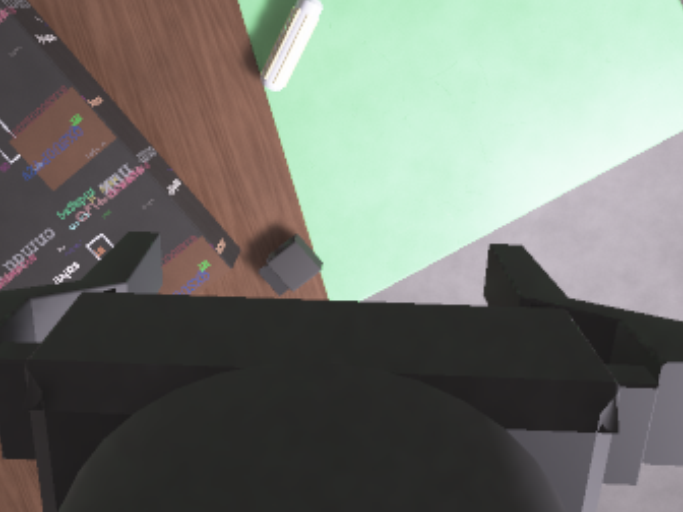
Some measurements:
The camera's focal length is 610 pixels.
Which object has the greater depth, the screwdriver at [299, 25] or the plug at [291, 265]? Looks like the plug.
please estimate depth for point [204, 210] Point [204, 210] sits about 43.4 centimetres away.
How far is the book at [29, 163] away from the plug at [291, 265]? Around 18.9 centimetres.
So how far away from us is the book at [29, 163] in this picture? The depth is 39.2 centimetres.
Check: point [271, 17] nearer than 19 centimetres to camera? No.
